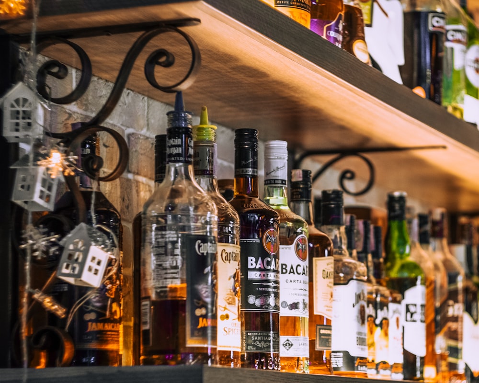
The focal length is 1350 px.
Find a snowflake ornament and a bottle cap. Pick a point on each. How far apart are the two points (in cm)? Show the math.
Snowflake ornament: pixel (39, 241), depth ≈ 156.1 cm
Bottle cap: pixel (204, 128), depth ≈ 166.1 cm
Offset across the image ≈ 23.2 cm
Depth offset = 166.1 - 156.1 = 10.0 cm
Total distance = √(offset across the image² + depth offset²) = √(23.2² + 10.0²) = 25.3 cm
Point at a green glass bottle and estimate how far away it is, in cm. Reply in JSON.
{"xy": [406, 285], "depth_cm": 226.5}
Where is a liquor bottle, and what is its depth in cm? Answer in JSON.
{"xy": [178, 258], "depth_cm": 154.0}
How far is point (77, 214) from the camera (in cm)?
155.6
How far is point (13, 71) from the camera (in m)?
1.66
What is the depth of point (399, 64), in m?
2.27
